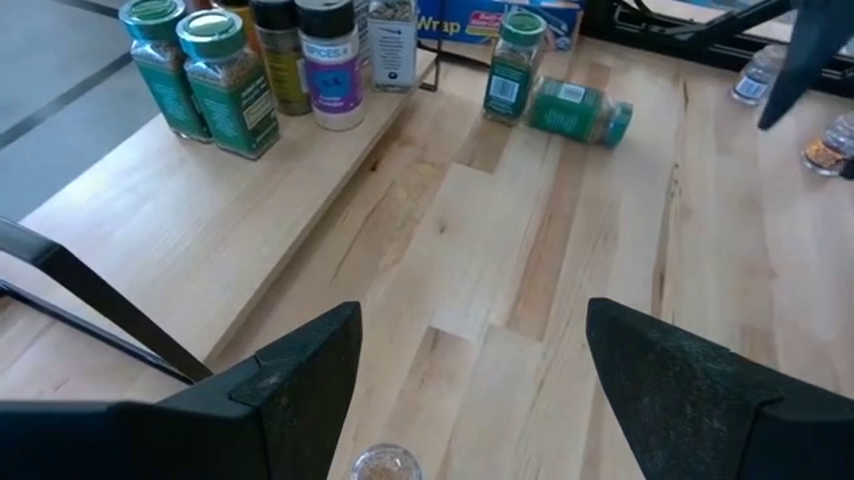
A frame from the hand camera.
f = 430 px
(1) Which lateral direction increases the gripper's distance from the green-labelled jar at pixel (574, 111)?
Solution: Left.
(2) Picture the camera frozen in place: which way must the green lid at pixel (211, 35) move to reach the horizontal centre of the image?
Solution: Right.
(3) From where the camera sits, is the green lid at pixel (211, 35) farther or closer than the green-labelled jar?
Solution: Closer.
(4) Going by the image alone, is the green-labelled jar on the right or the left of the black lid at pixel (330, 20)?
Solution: Right.
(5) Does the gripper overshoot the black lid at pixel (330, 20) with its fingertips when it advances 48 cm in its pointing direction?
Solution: Yes.
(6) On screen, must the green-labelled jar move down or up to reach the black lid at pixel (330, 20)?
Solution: Up.
